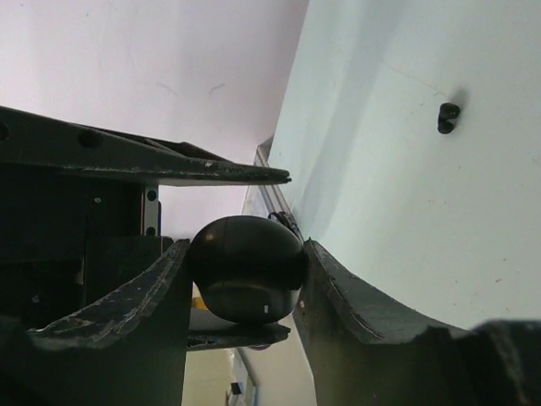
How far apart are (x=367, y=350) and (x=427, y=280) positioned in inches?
13.70

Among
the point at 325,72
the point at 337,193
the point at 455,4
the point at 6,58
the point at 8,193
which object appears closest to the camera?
the point at 8,193

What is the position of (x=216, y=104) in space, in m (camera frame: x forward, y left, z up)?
(0.793, 0.109, 0.197)

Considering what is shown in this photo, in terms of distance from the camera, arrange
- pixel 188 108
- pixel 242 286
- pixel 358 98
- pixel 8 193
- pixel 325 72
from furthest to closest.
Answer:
pixel 188 108
pixel 325 72
pixel 358 98
pixel 8 193
pixel 242 286

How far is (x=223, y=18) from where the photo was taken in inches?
27.28

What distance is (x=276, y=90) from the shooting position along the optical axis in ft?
2.643

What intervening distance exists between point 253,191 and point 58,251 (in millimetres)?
742

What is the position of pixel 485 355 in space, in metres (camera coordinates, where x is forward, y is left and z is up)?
(0.042, -0.022, -0.016)

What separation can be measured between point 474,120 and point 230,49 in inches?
20.06

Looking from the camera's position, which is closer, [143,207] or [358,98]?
[143,207]

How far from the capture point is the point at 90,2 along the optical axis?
62.4 centimetres

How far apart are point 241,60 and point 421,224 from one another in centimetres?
49.9

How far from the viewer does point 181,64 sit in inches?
28.58

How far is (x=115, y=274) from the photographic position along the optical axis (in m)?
0.187

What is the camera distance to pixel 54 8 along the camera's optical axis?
24.32 inches

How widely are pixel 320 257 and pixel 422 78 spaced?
340 millimetres

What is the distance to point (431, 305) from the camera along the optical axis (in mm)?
381

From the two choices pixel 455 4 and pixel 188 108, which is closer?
pixel 455 4

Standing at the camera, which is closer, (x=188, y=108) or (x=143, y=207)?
(x=143, y=207)

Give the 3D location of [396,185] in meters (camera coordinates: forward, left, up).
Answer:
(0.433, -0.134, 0.019)

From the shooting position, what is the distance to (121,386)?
0.207 ft

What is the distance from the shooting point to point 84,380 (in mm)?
53

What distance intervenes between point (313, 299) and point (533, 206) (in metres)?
0.241
